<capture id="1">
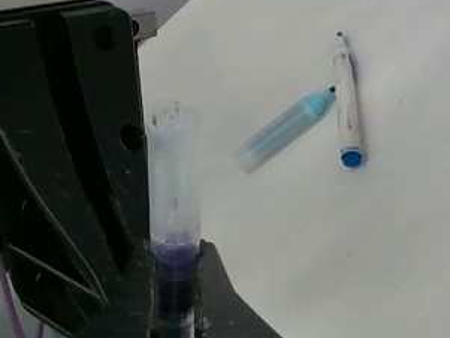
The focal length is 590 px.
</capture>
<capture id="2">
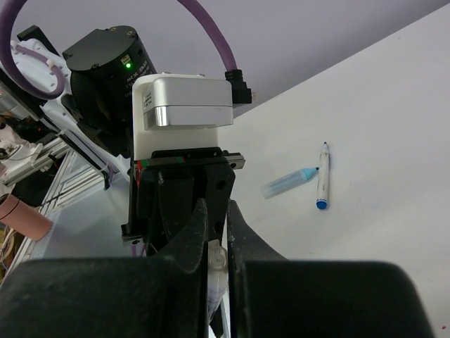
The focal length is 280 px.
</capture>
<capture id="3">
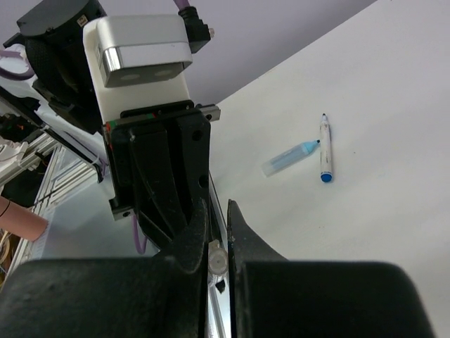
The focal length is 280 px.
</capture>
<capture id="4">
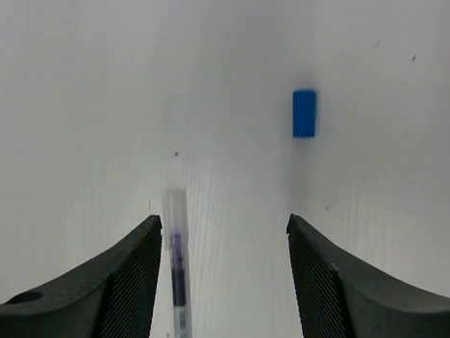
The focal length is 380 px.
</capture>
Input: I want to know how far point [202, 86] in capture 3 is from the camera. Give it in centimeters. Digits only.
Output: 71.1
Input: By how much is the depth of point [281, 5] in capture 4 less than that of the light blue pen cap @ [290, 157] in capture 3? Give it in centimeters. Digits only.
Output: 18.9
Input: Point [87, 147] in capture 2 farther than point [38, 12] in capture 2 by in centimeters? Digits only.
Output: 15.2
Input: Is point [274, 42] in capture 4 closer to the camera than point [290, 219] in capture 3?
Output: yes
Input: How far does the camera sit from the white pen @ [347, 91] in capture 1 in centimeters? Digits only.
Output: 47.3
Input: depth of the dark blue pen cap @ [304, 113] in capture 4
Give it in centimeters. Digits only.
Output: 24.8
